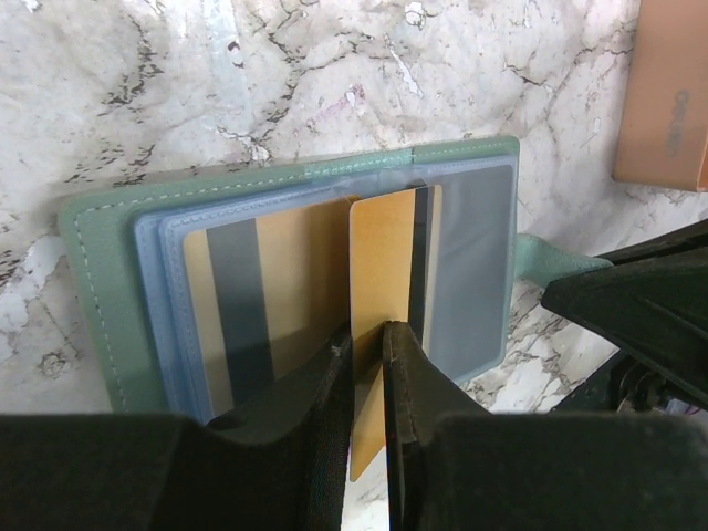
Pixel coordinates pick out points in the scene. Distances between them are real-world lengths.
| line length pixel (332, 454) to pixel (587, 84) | 21 cm |
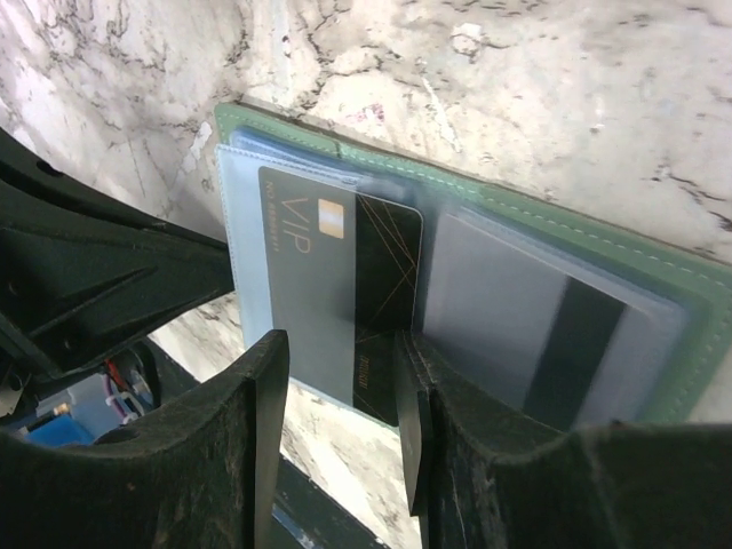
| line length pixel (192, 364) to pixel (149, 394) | 9 cm |
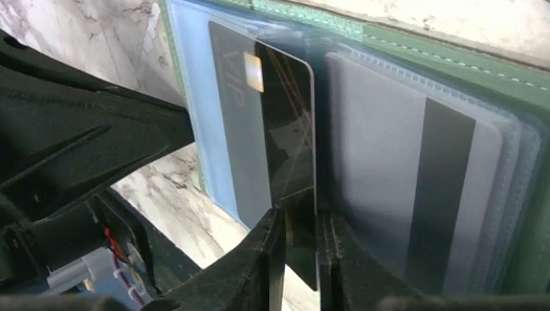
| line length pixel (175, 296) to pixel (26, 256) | 39 cm |
